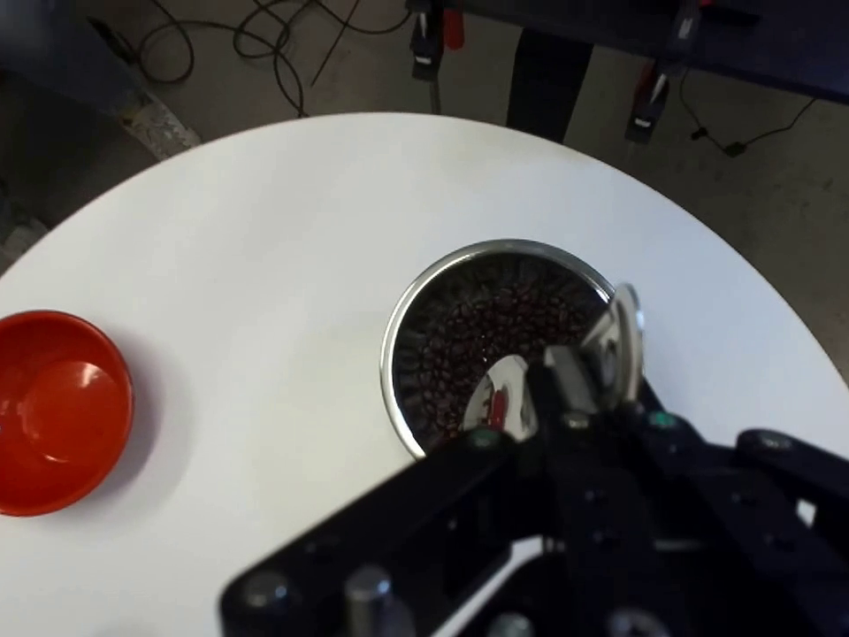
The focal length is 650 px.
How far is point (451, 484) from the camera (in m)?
0.107
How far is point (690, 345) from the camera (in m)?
0.569
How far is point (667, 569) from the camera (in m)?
0.084
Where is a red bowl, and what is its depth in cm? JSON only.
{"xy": [35, 390], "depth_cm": 56.8}
